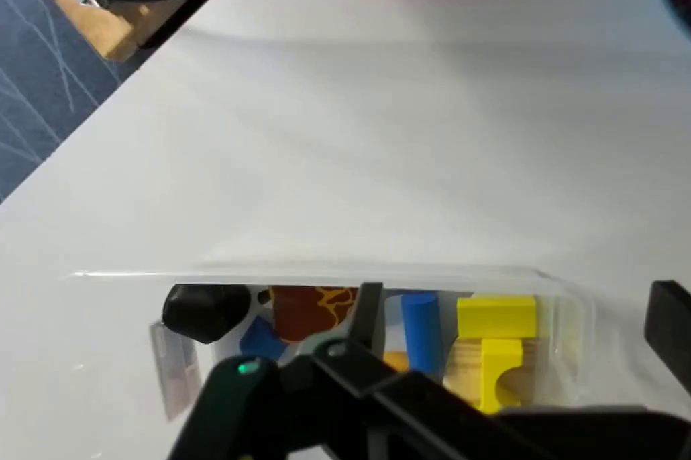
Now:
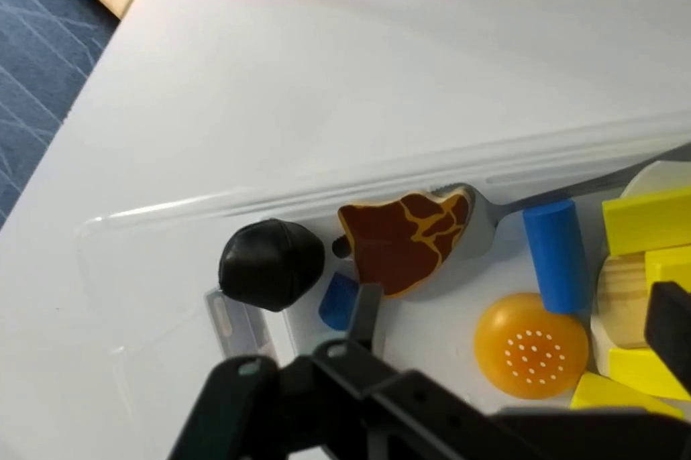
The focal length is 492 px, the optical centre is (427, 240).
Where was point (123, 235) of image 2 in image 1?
[82, 257]
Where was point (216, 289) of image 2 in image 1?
[158, 321]
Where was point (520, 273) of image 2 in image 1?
[398, 337]
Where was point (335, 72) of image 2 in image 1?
[280, 168]
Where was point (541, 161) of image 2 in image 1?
[422, 259]
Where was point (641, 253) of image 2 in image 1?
[479, 338]
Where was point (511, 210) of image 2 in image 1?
[393, 294]
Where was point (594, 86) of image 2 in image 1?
[465, 215]
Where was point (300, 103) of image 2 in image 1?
[249, 185]
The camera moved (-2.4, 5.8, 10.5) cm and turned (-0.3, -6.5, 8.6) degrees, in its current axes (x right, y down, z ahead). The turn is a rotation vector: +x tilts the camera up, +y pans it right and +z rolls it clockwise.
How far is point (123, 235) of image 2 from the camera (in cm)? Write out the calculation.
In image 1: (82, 257)
Lens distortion: small
Without the rotation = (82, 257) rotated by (0.3, 6.5, -8.6) degrees = (165, 297)
Disparity in y = 297 - 235 = 62 px
Pixels from centre = 297 - 240 = 57 px
Depth = (focal length * move down - pixels from centre * move ahead) / disparity = (492 * 5.8 - 57 * 10.5) / 62 = (2853.6 - 598.5) / 62 = 2255.1 / 62 = 36.4 cm
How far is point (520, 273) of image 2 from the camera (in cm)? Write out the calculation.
In image 1: (398, 337)
Lens distortion: small
Without the rotation = (398, 337) rotated by (0.3, 6.5, -8.6) degrees = (468, 334)
Disparity in y = 334 - 273 = 61 px
Pixels from centre = 334 - 240 = 94 px
Depth = (focal length * move down - pixels from centre * move ahead) / disparity = (492 * 5.8 - 94 * 10.5) / 61 = (2853.6 - 987) / 61 = 1866.6 / 61 = 30.6 cm
